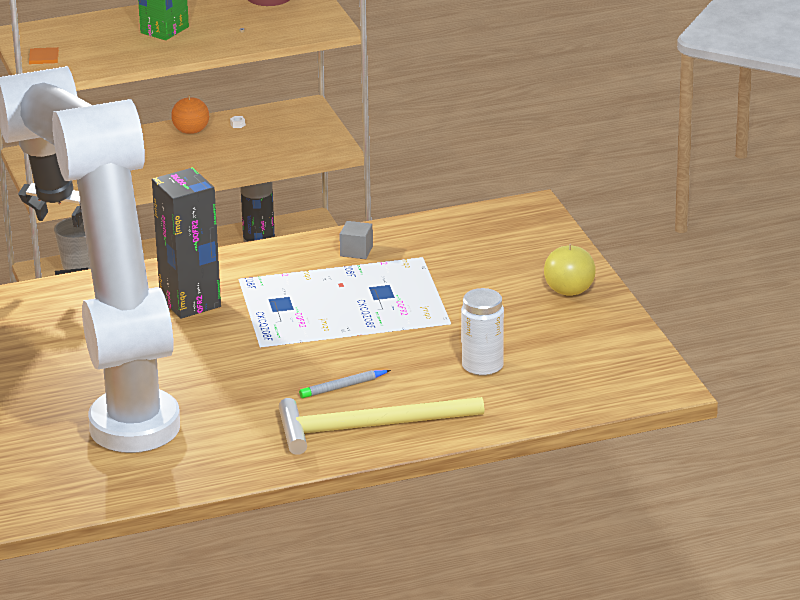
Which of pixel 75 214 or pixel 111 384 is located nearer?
pixel 111 384

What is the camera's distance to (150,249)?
5.805 metres

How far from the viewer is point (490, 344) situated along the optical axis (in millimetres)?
4294

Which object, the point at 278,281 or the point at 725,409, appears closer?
the point at 278,281

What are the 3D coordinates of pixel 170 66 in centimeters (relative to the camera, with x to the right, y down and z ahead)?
(-42.2, -43.0, 534.8)

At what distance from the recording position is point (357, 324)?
175.53 inches

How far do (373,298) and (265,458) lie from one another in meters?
0.466

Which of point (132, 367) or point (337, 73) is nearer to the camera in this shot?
point (132, 367)

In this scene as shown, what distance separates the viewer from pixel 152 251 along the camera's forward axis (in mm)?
5798

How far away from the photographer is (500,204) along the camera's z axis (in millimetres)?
4778

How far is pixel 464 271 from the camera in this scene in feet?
15.066

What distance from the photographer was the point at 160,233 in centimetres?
445.8

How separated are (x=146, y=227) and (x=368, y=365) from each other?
85.25 inches

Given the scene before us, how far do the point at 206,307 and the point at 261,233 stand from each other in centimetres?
129.2

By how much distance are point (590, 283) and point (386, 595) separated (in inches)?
39.20

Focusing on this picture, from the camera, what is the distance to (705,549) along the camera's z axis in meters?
5.367

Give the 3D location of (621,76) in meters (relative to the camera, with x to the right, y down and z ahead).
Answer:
(0.537, -0.542, 7.047)
